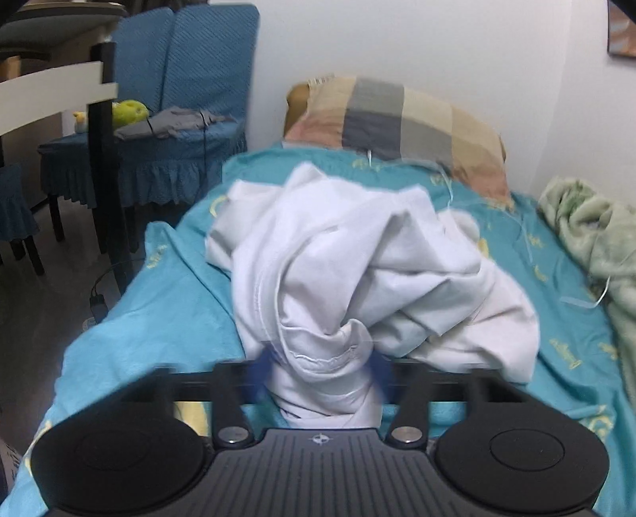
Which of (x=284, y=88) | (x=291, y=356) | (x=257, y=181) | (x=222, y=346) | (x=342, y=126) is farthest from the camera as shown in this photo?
(x=284, y=88)

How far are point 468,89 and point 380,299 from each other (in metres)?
1.144

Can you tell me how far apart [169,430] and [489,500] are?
70 millimetres

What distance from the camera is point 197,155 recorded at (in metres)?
0.734

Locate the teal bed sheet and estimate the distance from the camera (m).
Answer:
[171, 302], 0.243 m

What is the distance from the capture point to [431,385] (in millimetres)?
84

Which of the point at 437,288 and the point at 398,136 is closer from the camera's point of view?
the point at 437,288

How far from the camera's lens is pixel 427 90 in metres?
0.902

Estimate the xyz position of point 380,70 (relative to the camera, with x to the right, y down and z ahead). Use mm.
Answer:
(219, -762, 884)

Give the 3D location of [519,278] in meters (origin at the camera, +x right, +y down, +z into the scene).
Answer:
(0.312, 0.001, 0.393)

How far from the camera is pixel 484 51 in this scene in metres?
0.762

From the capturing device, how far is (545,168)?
3.196 feet

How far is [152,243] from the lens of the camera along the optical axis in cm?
34.3

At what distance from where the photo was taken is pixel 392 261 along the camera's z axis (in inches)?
7.15

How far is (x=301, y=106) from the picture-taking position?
0.864 meters

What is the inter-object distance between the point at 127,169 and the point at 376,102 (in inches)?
30.62

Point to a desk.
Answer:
(52, 96)

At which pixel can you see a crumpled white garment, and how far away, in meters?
[358,271], 0.169 meters

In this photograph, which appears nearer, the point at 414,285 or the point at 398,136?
the point at 414,285

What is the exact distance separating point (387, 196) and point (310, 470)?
176 millimetres
